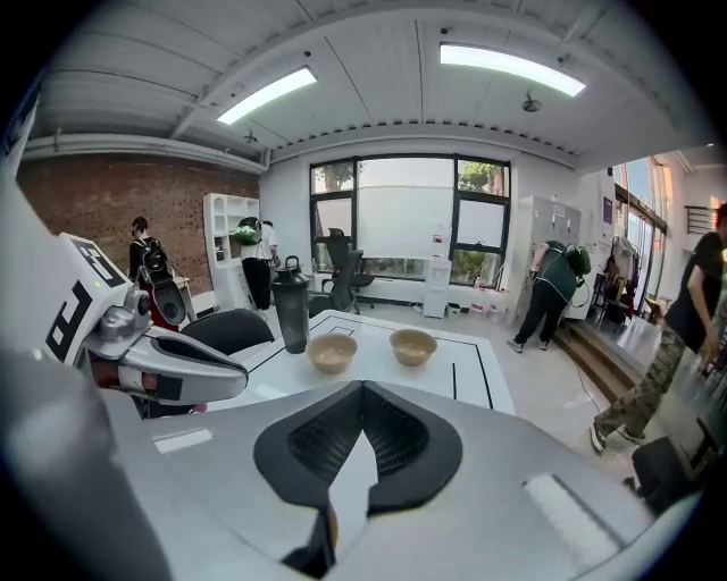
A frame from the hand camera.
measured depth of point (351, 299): 5.8ft.
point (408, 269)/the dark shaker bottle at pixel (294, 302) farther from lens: Point (408, 269).
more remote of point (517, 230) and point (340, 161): Point (340, 161).
